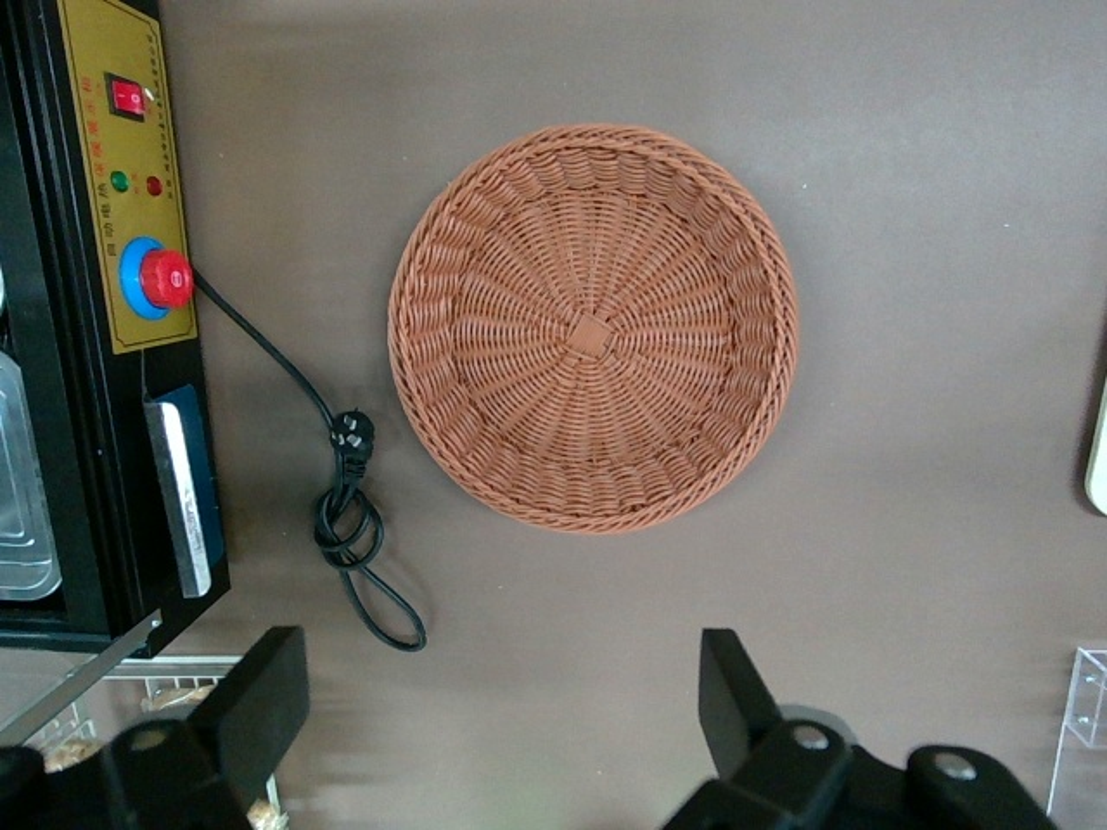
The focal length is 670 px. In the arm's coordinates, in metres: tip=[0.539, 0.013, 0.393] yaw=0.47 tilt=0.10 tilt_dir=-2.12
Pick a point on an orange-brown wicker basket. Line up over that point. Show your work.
Orange-brown wicker basket: at (594, 303)
Spot straight below the gripper: (582, 385)
Error right in the picture ≈ 0.010 m
Error up in the picture ≈ 0.063 m
Picture right, in the arm's axes = (cos(yaw), sin(yaw)) = (cos(0.47), sin(0.47)) = (0.892, 0.453)
Picture up, in the arm's axes = (-sin(yaw), cos(yaw)) = (-0.453, 0.892)
Move = error right · picture right + error up · picture up = 0.010 · (0.892, 0.453) + 0.063 · (-0.453, 0.892) = (-0.020, 0.061) m
Goal = tip + move = (0.539, 0.013) + (-0.020, 0.061) = (0.519, 0.074) m
Distance to move = √((-0.020)² + 0.061²) = 0.064 m
Lined up to begin with (within 0.02 m)? 0.064 ≥ 0.02, so no
